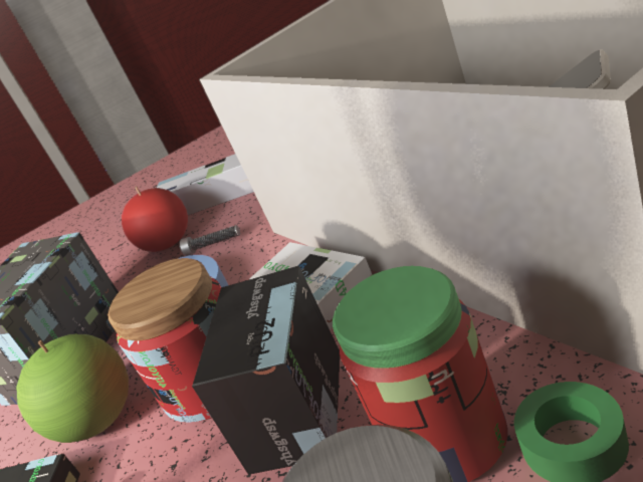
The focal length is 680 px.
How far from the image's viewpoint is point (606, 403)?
357 mm

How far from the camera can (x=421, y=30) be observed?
0.733m

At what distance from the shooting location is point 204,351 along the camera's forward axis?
1.352 ft

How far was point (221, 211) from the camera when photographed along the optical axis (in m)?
0.777

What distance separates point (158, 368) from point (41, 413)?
0.099 metres

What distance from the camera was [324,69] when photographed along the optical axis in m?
0.670

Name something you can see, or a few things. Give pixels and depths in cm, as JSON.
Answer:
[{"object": "bolt", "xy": [207, 240], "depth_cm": 70.3}, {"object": "box", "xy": [269, 371], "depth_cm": 37.9}, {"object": "jar", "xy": [168, 330], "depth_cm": 44.4}]

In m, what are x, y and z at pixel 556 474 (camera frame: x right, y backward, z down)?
(0.116, -0.347, 0.116)

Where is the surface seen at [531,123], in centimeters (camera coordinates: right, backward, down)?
(10.2, -33.9, -5.8)

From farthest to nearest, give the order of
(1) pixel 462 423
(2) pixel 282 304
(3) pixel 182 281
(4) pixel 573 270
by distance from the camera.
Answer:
(3) pixel 182 281
(2) pixel 282 304
(4) pixel 573 270
(1) pixel 462 423

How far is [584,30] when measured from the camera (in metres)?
0.635

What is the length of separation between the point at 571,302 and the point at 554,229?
0.052m

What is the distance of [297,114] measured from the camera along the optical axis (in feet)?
1.669

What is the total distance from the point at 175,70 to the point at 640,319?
267.2 centimetres

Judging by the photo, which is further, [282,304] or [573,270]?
[282,304]

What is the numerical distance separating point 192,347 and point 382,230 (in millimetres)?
166

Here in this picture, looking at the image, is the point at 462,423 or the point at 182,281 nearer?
the point at 462,423

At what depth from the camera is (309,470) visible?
25.2cm
